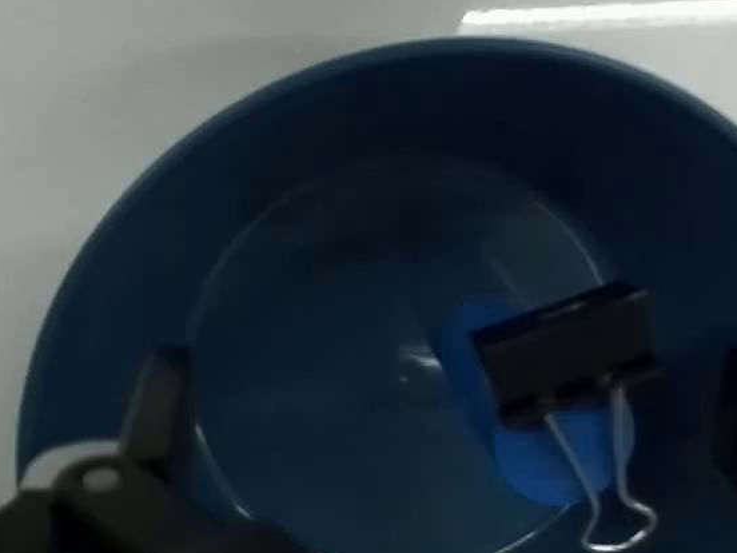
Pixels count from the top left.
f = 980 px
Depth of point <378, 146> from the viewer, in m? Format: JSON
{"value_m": 0.237}
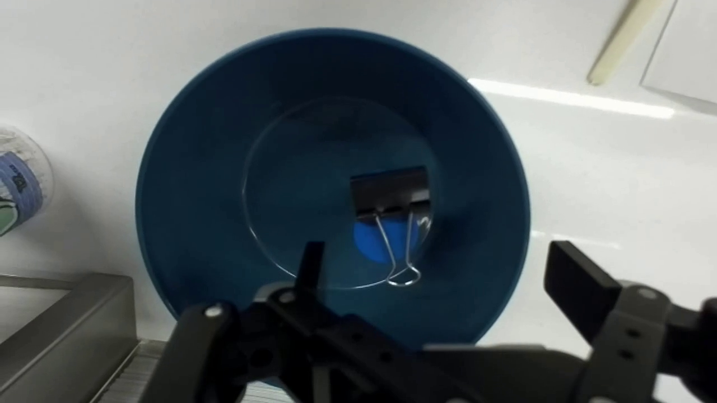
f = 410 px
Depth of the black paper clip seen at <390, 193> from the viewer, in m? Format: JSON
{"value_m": 0.176}
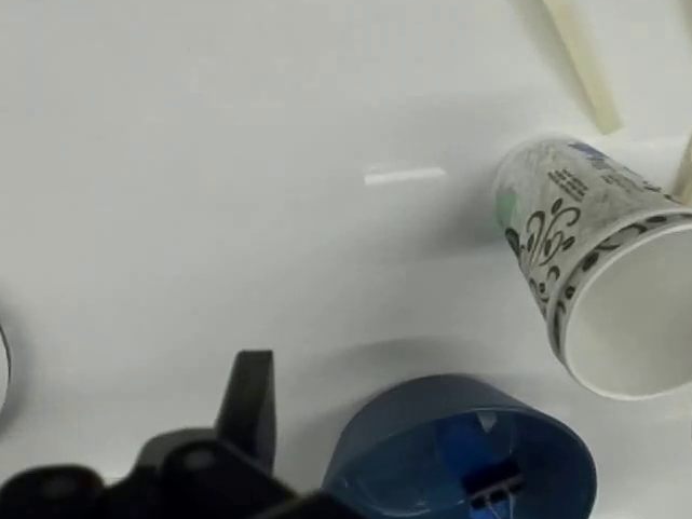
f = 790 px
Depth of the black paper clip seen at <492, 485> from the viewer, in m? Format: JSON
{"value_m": 0.444}
